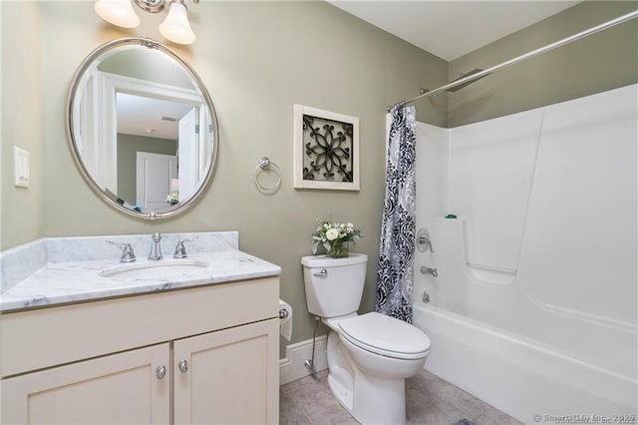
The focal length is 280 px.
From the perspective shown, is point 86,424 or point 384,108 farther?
point 384,108

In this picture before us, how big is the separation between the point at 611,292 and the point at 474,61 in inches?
79.2

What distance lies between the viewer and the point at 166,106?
1.37m

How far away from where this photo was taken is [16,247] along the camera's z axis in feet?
2.88

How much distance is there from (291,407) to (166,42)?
1.98m

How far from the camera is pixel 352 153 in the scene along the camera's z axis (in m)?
1.96

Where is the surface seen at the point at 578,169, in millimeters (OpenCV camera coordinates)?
(1697, -283, 1810)

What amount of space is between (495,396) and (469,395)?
0.15 meters

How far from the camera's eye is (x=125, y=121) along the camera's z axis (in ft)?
4.20

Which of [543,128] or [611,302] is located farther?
[543,128]

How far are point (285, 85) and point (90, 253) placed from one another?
1.32m

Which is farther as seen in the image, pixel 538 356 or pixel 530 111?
pixel 530 111

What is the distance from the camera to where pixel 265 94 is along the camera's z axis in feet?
5.30

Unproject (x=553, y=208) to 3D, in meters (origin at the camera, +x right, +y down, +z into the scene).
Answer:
(1.61, -0.03, 1.90)

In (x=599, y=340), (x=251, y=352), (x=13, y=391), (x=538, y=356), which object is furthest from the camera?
(x=599, y=340)

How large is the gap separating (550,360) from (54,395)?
1895 millimetres

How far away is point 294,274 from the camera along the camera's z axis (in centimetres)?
173

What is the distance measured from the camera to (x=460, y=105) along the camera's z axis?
2.55m

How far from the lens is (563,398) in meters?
1.27

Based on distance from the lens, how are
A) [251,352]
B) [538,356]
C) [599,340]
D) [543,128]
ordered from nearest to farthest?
1. [251,352]
2. [538,356]
3. [599,340]
4. [543,128]

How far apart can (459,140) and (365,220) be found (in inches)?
48.2

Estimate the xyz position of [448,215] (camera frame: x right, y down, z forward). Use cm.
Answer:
(111, 3, 238)

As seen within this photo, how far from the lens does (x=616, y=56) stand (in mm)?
1764
